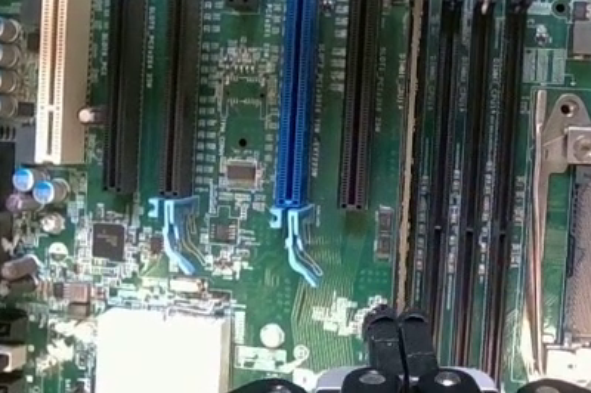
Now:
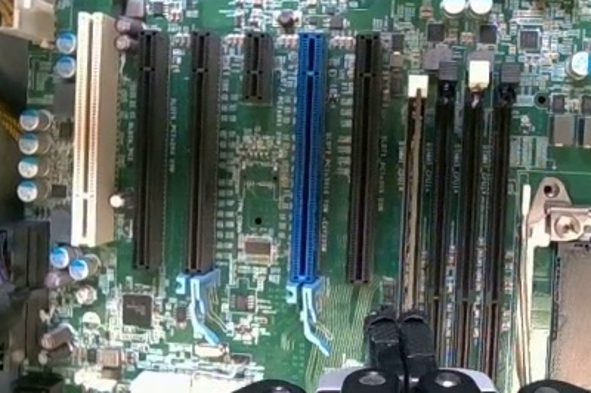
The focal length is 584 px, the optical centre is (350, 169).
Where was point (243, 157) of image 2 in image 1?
[226, 71]
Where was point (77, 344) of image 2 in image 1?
[43, 278]
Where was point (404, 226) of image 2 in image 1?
[403, 148]
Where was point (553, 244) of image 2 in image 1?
[570, 169]
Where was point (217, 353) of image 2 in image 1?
[195, 289]
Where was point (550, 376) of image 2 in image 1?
[564, 318]
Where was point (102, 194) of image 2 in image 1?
[70, 108]
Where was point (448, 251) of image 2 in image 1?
[452, 177]
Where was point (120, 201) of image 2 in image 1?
[89, 116]
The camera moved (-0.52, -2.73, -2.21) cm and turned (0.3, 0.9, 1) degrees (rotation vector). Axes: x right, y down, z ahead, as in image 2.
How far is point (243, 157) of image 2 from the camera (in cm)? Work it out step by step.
In image 1: (226, 71)
Lens distortion: small
Without the rotation = (226, 71) rotated by (-0.3, -0.9, -1) degrees = (215, 76)
Shift in y = 76 - 157 = -81 px
Pixels from centre = 76 - 169 = -93 px
Depth = (focal length * move down - pixels from centre * move ahead) / shift = (584 * (-2.73) - (-93) * (-2.21)) / (-81) = (-1594.32 - 205.53) / (-81) = -1799.85 / (-81) = 22.2 cm
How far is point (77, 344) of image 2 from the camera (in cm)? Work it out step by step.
In image 1: (43, 278)
Lens distortion: small
Without the rotation = (43, 278) rotated by (-0.3, -0.9, -1) degrees = (33, 288)
Shift in y = 288 - 344 = -56 px
Pixels from centre = 288 - 169 = 119 px
Depth = (focal length * move down - pixels from centre * move ahead) / shift = (584 * (-2.73) - 119 * (-2.21)) / (-56) = (-1594.32 - (-262.99)) / (-56) = -1331.33 / (-56) = 23.8 cm
